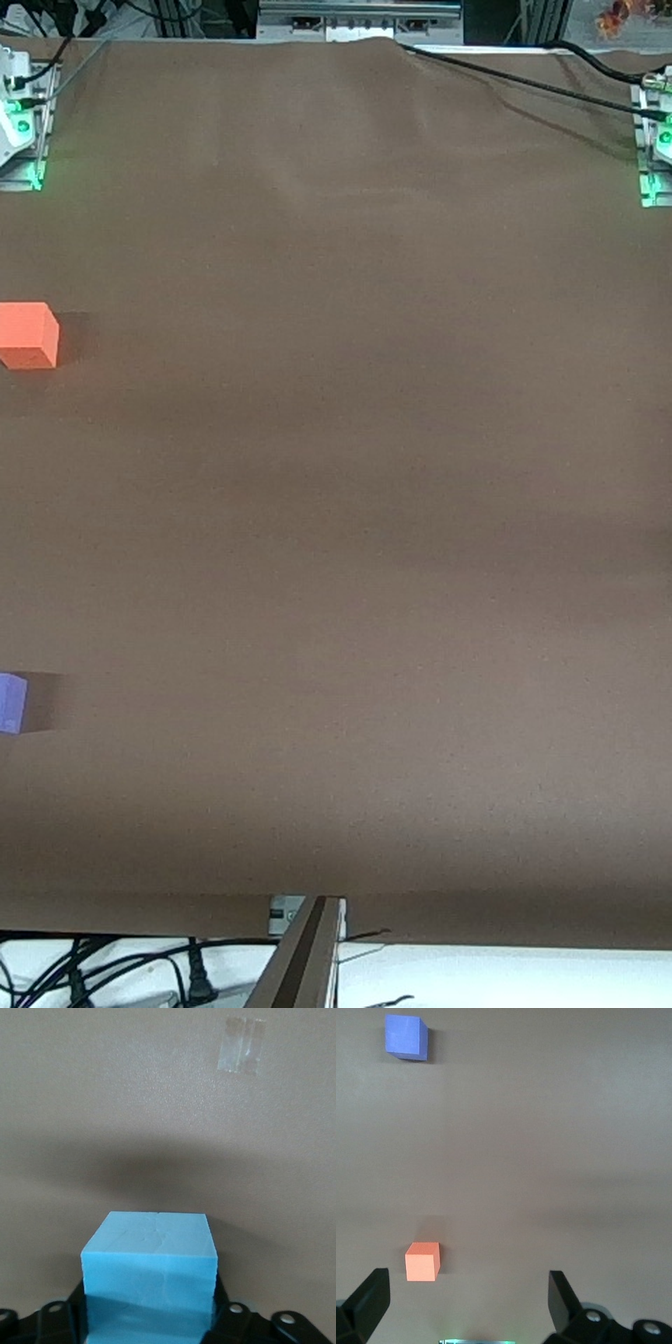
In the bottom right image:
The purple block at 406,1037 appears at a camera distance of 460 millimetres.
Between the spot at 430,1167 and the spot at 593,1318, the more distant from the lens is the spot at 430,1167.
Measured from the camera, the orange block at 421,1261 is 558 millimetres away.
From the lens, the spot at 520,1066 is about 538 millimetres away.
